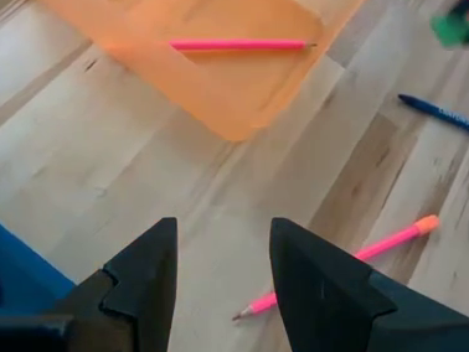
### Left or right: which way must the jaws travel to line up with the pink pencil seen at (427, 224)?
My answer: right.

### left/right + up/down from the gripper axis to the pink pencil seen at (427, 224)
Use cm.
Move 17.7 centimeters to the right and 9.7 centimeters down.

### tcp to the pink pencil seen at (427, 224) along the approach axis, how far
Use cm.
19.1 centimeters along the approach axis.

